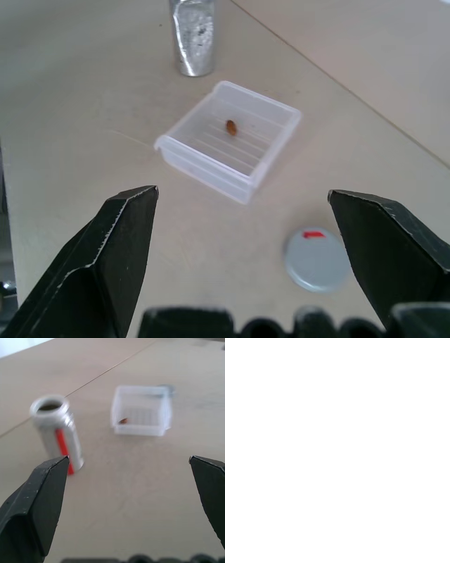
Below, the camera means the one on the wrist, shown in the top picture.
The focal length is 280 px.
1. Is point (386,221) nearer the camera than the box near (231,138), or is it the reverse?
Point (386,221).
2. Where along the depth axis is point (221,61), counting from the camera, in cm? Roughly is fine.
~39 cm.
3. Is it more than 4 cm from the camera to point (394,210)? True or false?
True.
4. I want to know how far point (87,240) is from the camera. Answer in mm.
~63 mm.
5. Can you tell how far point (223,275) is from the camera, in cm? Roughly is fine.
~21 cm.
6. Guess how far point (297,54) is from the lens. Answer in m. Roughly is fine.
~0.41 m.
